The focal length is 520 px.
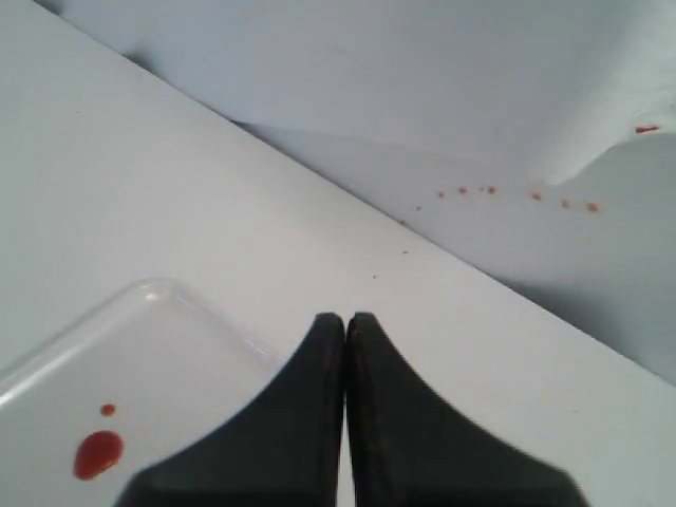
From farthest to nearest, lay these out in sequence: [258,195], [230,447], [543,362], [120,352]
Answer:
[258,195], [543,362], [120,352], [230,447]

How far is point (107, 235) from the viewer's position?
464 mm

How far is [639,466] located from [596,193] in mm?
209

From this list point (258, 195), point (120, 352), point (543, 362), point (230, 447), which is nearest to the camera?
point (230, 447)

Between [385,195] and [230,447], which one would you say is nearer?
[230,447]

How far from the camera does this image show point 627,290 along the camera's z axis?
440 mm

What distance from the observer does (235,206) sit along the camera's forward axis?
0.518 metres

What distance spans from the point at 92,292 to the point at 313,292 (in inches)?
7.06

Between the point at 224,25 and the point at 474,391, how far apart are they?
42.7 cm

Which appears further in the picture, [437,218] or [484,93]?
[437,218]

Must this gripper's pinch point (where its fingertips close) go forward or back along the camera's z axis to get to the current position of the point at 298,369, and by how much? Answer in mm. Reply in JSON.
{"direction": "back", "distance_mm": 31}

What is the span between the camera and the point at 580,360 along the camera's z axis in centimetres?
45.9

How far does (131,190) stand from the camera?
50.7cm

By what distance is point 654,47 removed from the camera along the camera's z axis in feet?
0.943

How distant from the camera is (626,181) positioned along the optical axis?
0.390 meters

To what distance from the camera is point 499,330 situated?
468 millimetres

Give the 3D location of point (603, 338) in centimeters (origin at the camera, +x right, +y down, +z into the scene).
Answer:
(24.3, 9.7, 48.0)

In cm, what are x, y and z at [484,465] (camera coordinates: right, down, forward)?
(1.6, 2.6, 5.8)

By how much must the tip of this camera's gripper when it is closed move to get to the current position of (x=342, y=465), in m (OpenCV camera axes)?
(0.002, 0.125, 0.237)

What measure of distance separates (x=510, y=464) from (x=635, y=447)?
1.416 feet

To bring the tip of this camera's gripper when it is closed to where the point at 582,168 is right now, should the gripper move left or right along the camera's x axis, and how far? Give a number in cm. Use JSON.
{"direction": "right", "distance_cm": 15.5}

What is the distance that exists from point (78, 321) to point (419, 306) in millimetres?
281

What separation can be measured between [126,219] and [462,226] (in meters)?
0.316

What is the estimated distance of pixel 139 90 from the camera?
2.056ft

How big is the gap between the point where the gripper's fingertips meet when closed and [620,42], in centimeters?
27.5

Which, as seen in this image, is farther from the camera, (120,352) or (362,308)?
(362,308)

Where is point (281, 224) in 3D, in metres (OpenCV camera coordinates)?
(-0.055, -0.008, 0.512)
